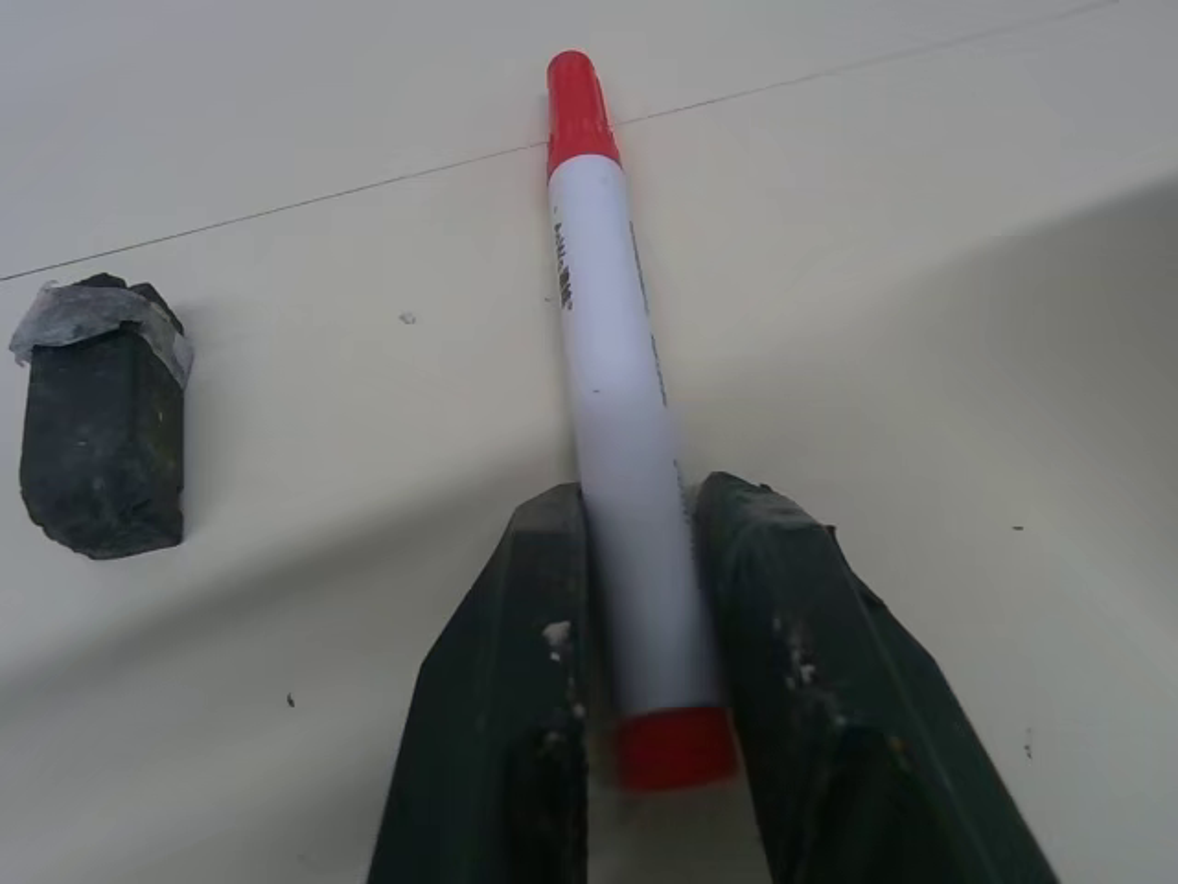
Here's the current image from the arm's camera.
Operator: Not the length, the width: how wide is the red marker? I need it in cm. Number only.
Robot: 1.4
Operator: Distance of the small black stub from the lens? I need it in cm. Number only.
Robot: 9.2
Operator: Tell me the distance from the camera to the red marker. I need it in cm. Number only.
Robot: 10.4
